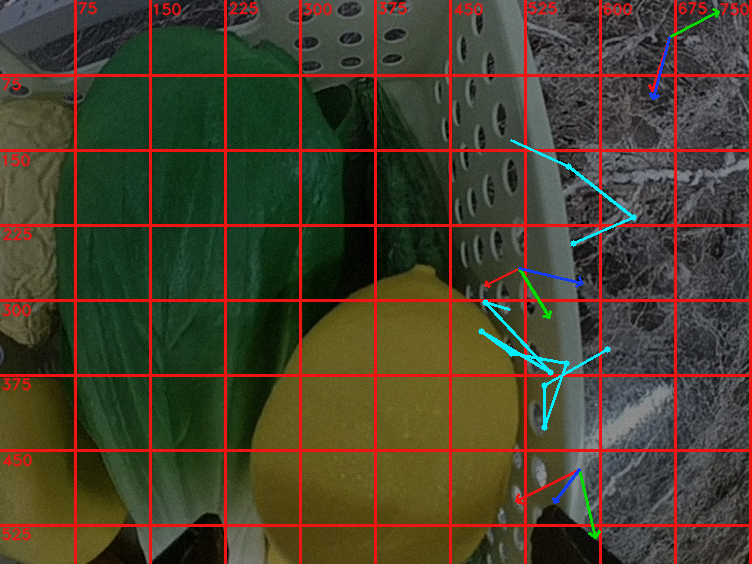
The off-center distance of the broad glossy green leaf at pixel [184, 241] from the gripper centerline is 1.8 inches to the left.
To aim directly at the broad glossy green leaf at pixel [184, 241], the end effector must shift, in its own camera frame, up.
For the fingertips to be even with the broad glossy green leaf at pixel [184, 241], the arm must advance 1.3 inches.
